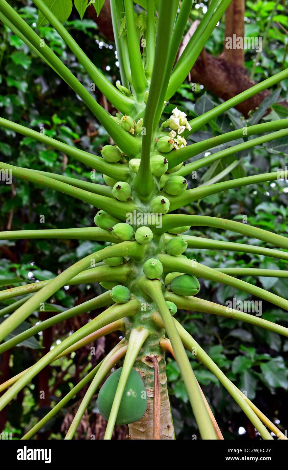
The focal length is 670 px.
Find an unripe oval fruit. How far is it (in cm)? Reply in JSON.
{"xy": [127, 400], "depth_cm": 154.6}
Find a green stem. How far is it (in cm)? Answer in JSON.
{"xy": [180, 359], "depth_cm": 138.9}
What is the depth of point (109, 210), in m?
1.709
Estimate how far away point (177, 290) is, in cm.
170.8
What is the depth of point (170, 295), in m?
1.733
